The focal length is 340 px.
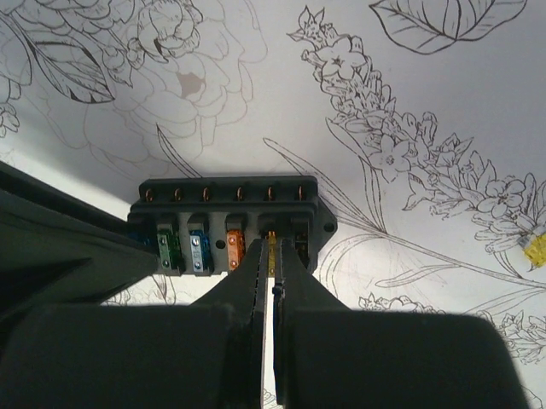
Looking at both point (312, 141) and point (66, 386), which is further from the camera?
point (312, 141)

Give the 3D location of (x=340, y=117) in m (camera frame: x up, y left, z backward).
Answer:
(0.044, -0.032, -0.163)

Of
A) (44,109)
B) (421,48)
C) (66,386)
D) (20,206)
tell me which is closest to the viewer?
(66,386)

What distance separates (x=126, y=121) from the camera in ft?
0.566

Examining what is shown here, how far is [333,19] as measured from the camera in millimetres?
149

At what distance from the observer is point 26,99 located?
0.566 ft

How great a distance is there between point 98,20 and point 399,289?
210 mm

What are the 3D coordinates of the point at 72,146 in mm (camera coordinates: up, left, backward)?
(32, 110, -180)

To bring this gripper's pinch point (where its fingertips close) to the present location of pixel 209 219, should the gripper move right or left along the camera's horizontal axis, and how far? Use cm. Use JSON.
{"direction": "left", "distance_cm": 2.6}

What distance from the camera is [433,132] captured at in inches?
6.37

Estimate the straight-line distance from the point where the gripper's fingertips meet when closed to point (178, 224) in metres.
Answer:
0.046

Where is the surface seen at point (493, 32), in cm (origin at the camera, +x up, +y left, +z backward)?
(7.6, -9.5, -14.5)

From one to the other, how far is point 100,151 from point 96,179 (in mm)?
17

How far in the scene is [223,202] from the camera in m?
0.166

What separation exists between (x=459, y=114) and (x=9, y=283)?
19.5 centimetres

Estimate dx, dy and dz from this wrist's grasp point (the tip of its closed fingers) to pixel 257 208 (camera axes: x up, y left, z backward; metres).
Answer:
(0.017, 0.003, -0.012)

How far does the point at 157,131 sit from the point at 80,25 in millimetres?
59

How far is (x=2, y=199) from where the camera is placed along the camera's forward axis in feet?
0.304

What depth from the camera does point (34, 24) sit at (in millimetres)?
160

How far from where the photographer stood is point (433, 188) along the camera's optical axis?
0.172 meters

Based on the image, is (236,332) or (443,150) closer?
(236,332)

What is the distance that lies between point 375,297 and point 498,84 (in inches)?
4.97

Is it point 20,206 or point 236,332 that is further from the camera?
point 20,206

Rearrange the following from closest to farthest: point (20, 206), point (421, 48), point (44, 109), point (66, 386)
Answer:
1. point (66, 386)
2. point (20, 206)
3. point (421, 48)
4. point (44, 109)

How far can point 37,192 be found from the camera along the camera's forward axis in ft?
0.427

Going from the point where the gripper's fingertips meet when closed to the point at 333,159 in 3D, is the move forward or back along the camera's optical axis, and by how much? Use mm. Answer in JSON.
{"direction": "forward", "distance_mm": 22}

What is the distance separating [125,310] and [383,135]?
154mm
